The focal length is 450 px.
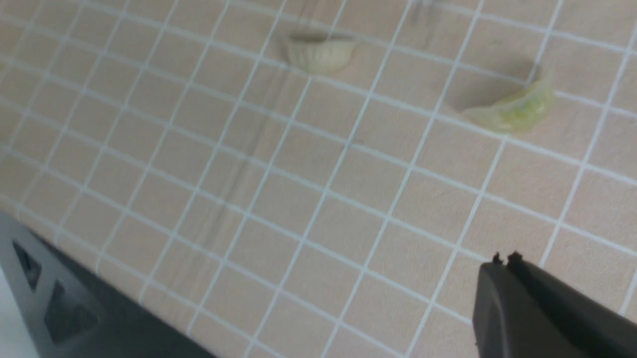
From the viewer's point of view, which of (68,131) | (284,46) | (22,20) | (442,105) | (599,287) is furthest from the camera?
(22,20)

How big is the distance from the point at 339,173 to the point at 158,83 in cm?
18.2

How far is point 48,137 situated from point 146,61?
0.375ft

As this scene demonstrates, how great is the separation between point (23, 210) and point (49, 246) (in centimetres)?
3.9

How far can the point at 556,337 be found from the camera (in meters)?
0.081

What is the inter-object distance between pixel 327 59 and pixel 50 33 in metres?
0.284

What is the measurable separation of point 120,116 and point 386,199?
9.55 inches

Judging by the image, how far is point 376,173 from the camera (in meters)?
0.320

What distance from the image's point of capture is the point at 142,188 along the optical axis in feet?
1.216

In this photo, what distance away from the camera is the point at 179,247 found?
352mm

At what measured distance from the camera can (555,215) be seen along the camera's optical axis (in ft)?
0.934

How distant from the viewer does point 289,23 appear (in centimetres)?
36.3

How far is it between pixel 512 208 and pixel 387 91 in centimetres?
11.9

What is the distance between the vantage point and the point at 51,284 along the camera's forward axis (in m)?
0.410

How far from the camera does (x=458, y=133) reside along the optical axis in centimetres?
31.0

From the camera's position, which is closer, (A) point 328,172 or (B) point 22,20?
(A) point 328,172

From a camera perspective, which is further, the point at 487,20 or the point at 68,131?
the point at 68,131

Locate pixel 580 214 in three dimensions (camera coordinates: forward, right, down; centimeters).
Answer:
(28.1, 15.6, 1.6)

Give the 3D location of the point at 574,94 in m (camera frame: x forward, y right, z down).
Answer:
(0.296, 0.161, -0.061)

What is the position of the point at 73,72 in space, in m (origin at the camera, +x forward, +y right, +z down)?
(0.415, -0.233, -0.105)

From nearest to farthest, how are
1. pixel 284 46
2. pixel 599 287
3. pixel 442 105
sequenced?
pixel 599 287
pixel 442 105
pixel 284 46

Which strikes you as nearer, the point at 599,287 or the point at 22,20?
the point at 599,287

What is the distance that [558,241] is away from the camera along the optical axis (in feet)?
0.925
